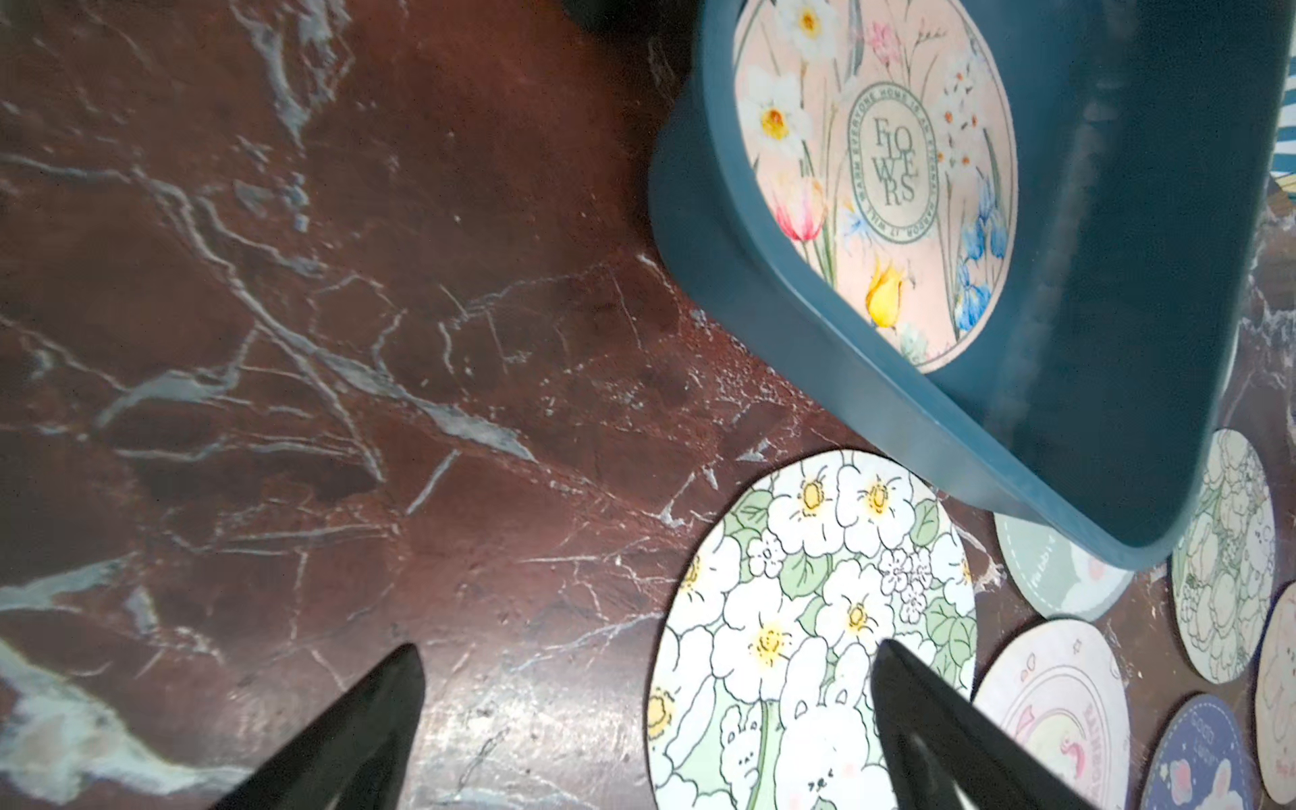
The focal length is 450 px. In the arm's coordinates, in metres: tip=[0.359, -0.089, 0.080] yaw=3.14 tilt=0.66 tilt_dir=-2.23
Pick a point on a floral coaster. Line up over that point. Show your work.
Floral coaster: pixel (830, 566)
Going straight down, the gripper lands at: (566, 570)
Gap right in the picture ~ 0.114 m
Gap up in the picture ~ -0.012 m
Picture right, in the arm's axes = (cos(yaw), sin(yaw)) = (cos(3.14), sin(3.14)) = (-1.000, 0.002)
Picture up, in the arm's axes = (-sin(yaw), cos(yaw)) = (-0.002, -1.000)
Move = gap right * picture right + gap up * picture up = 0.114 * (-1.000, 0.002) + (-0.012) * (-0.002, -1.000) = (-0.114, 0.012) m
Target = tip + move = (0.359, -0.089) + (-0.114, 0.012) = (0.245, -0.077) m
Length of the move = sqrt((-0.114)**2 + 0.012**2) = 0.115 m
Lined up before moving (within 0.02 m)? 0.115 >= 0.02, so no
